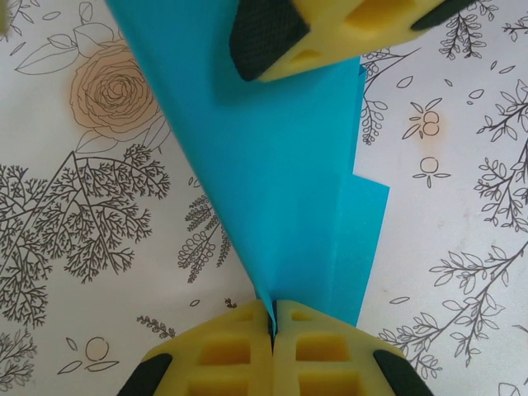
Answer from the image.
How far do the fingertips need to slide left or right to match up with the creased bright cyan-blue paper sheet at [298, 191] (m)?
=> right 0.007 m
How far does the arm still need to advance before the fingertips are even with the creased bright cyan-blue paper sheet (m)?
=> 0.018 m
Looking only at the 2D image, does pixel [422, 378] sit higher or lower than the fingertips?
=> lower
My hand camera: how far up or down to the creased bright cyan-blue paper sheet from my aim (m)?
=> up 0.032 m
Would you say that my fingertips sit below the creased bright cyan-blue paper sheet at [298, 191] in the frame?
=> yes
